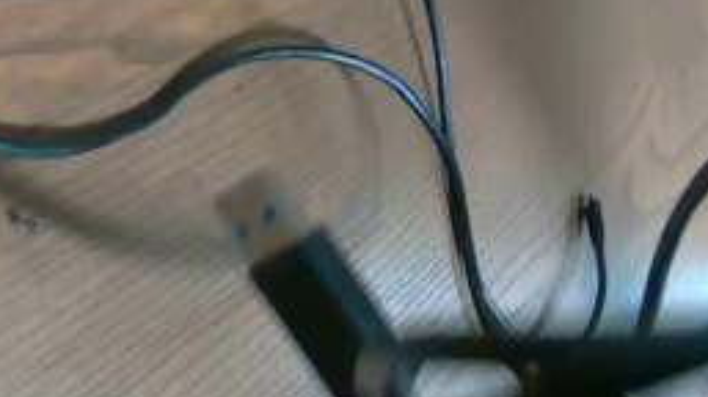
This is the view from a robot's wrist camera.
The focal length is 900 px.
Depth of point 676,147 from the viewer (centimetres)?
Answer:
approx. 70.6 cm
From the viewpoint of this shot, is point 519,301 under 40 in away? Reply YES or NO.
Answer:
YES
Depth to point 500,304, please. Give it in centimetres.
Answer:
approx. 42.7 cm
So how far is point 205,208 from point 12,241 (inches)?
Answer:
approx. 2.8 in
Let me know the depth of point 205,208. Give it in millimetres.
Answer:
approx. 266 mm
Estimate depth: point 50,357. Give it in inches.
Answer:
approx. 8.4 in
